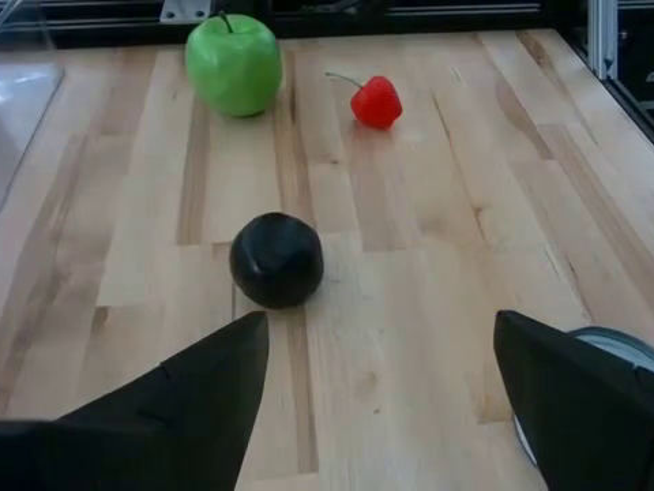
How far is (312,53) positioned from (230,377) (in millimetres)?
449

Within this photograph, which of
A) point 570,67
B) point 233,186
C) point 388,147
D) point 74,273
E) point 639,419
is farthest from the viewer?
point 570,67

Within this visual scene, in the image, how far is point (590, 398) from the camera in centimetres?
7.0

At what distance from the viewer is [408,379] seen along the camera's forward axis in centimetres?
25.0

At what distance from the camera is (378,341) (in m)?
0.27

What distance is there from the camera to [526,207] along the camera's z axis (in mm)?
332

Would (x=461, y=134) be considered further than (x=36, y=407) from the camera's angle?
Yes

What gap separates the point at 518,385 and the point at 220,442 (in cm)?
6.2

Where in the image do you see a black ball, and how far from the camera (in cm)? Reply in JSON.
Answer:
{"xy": [275, 259], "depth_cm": 24.9}

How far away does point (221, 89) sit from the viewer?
365 millimetres

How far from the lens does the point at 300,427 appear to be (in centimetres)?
23.5

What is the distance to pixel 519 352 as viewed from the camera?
0.302 ft

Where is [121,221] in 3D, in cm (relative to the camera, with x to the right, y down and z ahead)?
(-14.8, -1.7, 32.5)

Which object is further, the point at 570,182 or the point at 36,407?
the point at 570,182

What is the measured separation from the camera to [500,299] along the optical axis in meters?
0.28

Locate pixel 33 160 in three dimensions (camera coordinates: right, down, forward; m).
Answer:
(-0.238, -0.069, 0.365)

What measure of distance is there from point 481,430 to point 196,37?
349mm

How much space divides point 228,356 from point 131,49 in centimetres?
48.8
